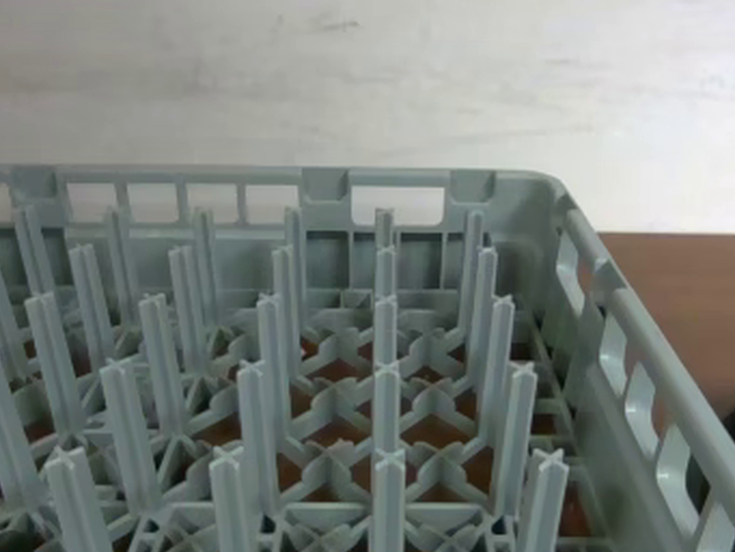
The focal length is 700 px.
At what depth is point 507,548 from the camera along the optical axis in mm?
287

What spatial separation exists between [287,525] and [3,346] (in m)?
0.219

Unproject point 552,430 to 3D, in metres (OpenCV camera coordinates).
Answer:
(0.100, 0.083, 0.369)

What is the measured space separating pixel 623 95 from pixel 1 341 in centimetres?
48.9

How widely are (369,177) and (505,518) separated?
238mm

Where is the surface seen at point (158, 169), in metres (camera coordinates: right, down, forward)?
(-0.135, -0.068, 0.461)

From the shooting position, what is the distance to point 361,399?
383mm

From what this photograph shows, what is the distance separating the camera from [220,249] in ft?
1.533

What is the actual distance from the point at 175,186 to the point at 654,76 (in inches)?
15.15

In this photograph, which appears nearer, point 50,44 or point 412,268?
point 412,268

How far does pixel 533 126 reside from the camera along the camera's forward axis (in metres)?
0.587

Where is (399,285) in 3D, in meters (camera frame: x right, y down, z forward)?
(0.023, 0.007, 0.498)

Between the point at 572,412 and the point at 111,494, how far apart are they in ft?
0.778

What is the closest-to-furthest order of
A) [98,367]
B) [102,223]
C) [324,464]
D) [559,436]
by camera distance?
[324,464]
[559,436]
[98,367]
[102,223]

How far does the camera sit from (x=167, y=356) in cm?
34.2

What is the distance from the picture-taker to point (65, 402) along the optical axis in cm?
35.0

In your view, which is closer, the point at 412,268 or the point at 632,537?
the point at 632,537

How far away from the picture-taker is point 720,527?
214mm

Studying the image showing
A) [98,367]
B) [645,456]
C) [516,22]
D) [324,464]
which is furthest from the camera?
[516,22]

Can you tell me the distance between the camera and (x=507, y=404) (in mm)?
277

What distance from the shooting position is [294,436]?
1.186 ft

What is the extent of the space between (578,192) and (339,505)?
1.324ft

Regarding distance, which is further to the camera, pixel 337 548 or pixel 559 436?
pixel 559 436
